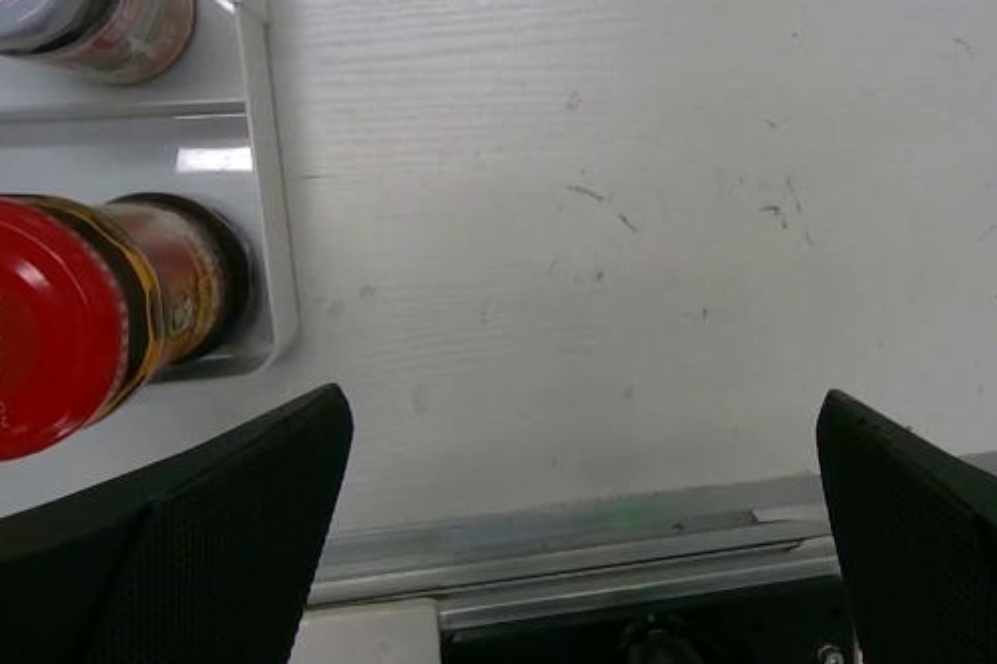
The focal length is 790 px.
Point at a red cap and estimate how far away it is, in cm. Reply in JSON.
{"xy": [49, 313], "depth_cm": 18.7}
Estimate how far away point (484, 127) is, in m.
0.331
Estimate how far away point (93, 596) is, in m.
0.078
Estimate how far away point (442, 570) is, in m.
0.368
